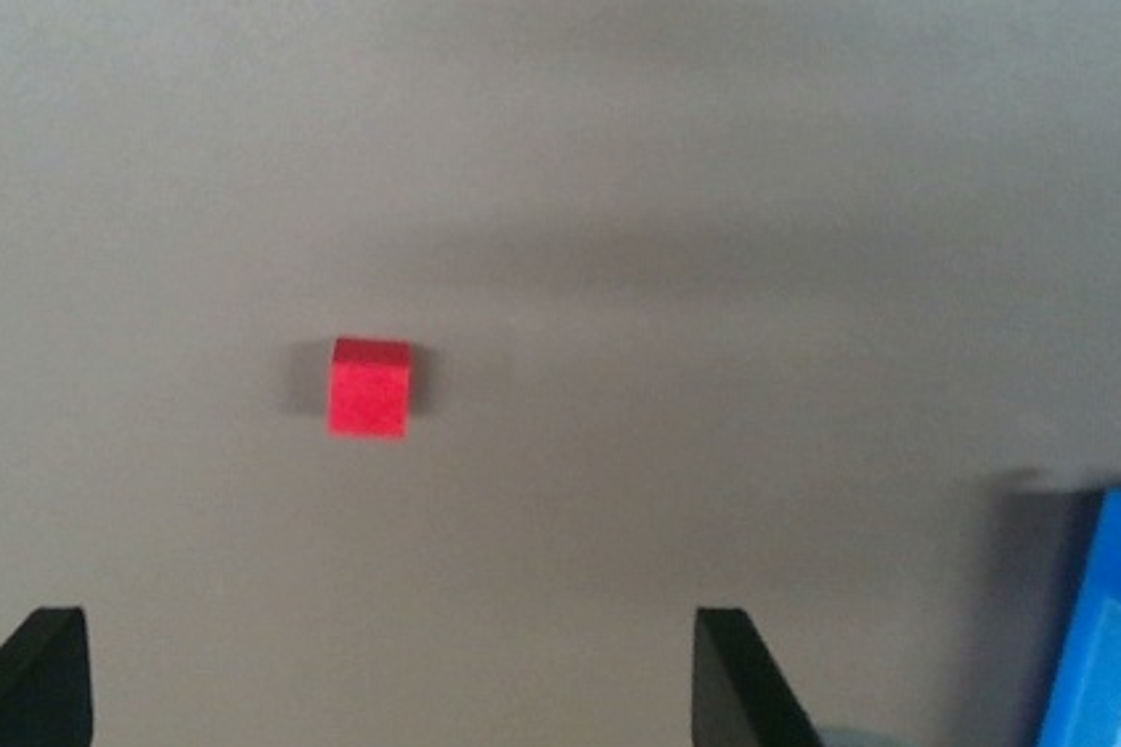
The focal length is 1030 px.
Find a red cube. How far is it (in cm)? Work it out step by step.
Position in the image: (372, 369)
Endpoints: (369, 340), (369, 435)
Apparent size = 435 - 340 = 95 px
True size ≈ 4.4 cm
Distance = focal length · true size / apparent size = 1030 · 4.4 / 95 = 47.7 cm
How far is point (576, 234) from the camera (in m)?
0.472
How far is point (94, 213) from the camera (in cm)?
46.1
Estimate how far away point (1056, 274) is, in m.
0.483
